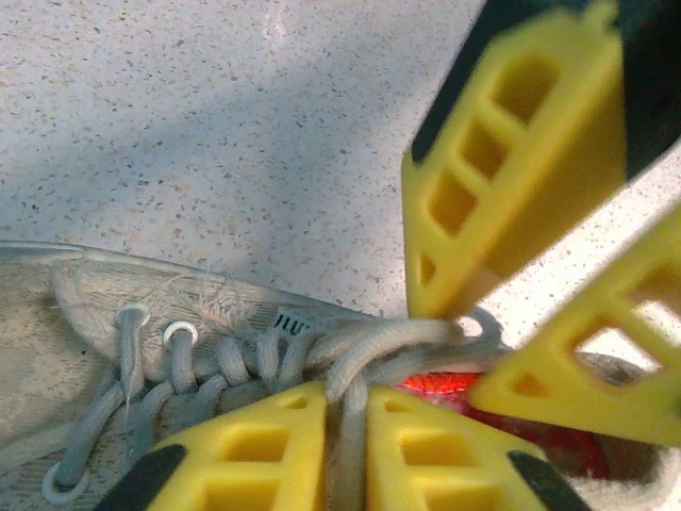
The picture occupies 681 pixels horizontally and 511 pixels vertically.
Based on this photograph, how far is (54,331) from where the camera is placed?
0.117 metres

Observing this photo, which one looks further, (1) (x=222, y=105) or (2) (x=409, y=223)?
(1) (x=222, y=105)

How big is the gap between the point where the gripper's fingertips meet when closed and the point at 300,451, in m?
0.031

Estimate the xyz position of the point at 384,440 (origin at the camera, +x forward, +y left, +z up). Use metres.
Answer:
(0.067, -0.007, -0.030)

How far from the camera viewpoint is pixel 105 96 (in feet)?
0.727

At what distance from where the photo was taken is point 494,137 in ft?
0.250

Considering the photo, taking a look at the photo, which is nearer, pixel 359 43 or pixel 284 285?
pixel 284 285

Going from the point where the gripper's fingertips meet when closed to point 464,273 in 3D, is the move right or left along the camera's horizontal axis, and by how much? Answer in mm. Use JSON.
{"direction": "right", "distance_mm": 23}

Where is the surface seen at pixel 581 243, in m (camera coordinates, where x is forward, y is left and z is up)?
(0.263, -0.154, 0.007)

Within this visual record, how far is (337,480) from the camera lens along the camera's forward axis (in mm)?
80

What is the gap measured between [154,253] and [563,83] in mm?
165

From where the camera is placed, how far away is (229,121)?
0.236 meters

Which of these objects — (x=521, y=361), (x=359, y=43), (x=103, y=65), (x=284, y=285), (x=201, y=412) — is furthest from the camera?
(x=359, y=43)

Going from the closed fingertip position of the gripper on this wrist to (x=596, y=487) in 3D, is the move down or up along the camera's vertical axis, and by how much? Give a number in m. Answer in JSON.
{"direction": "down", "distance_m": 0.019}

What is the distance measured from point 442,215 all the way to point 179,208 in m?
0.146

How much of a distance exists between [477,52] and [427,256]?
0.039 m

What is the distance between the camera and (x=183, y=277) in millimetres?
130

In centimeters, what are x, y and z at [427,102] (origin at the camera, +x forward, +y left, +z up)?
(30.4, -6.4, 11.2)

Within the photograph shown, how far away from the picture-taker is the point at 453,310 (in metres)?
0.094

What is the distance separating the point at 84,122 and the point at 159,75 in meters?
0.057

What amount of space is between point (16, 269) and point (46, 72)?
161mm

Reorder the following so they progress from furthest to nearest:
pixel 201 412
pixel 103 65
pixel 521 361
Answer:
pixel 103 65 → pixel 201 412 → pixel 521 361

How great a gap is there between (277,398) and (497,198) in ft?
0.183

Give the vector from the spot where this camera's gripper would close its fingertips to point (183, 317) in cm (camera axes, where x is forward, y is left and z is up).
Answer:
(2.7, 4.7, 1.6)

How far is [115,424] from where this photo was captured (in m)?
0.098

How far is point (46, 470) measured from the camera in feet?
0.298

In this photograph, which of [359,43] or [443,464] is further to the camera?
[359,43]
